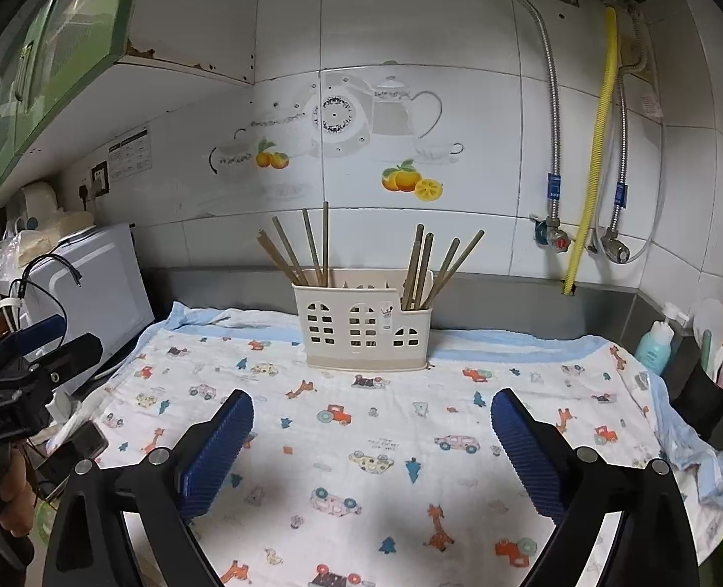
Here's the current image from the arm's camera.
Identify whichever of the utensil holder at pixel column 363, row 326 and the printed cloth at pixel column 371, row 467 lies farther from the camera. utensil holder
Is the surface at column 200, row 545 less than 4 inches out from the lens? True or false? false
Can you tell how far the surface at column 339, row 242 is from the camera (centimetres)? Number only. 53.8
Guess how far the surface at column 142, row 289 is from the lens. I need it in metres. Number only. 0.560
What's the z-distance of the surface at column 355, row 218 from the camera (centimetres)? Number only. 51.5
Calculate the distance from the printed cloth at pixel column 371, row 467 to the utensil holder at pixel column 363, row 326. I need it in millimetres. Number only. 193
